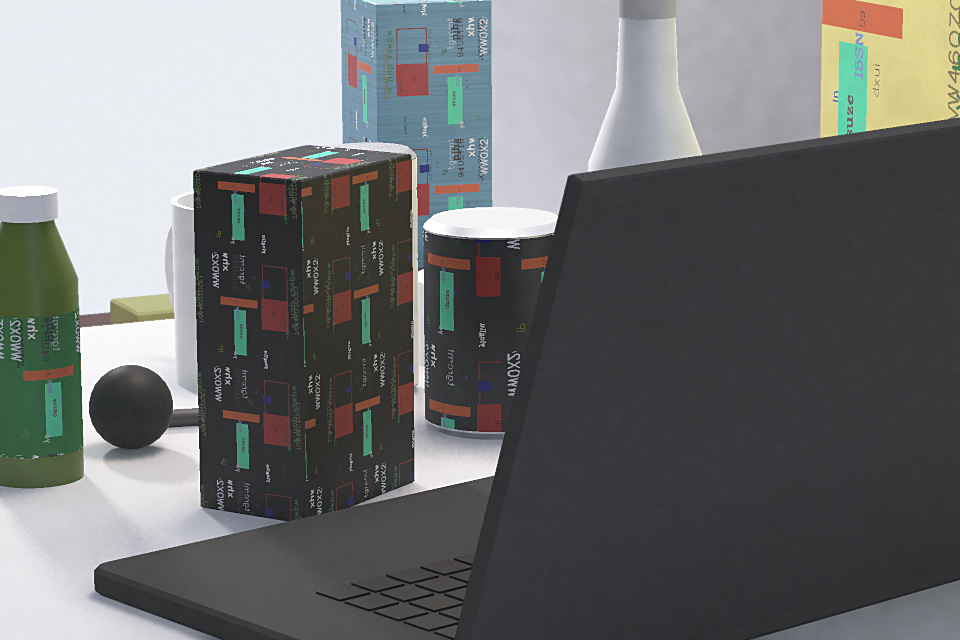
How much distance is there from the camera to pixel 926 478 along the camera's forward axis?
4.472 feet

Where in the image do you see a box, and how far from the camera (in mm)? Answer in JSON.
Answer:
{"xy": [304, 330], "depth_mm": 1495}

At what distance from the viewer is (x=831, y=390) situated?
1.29 meters

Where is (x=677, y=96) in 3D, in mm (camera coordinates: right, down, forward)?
(101, -114, 1664)

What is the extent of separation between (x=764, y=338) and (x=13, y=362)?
1.533 feet

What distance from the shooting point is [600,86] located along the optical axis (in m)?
7.05

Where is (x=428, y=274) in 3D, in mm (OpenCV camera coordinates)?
(-26, -23, 1677)

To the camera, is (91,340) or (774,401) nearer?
(774,401)

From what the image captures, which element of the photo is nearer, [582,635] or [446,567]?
[582,635]

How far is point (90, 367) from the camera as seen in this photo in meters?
1.85

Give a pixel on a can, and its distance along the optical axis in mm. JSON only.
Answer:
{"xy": [479, 312], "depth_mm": 1658}

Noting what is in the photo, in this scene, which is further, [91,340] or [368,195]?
[91,340]

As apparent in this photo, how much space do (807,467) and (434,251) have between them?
0.41 meters

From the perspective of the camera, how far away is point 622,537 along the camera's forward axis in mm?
1244

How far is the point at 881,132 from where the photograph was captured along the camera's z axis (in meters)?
1.24

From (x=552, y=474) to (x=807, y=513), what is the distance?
0.16 meters

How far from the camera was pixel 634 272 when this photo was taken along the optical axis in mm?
1173

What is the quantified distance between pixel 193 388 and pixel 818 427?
0.57 m

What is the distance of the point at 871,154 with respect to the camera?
1.23 metres
